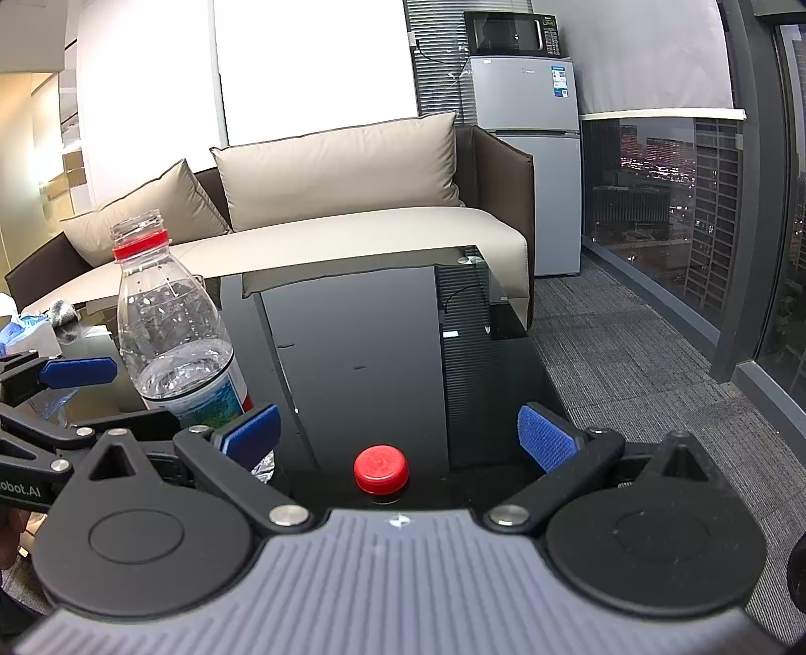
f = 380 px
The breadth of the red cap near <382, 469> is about 1.3in.
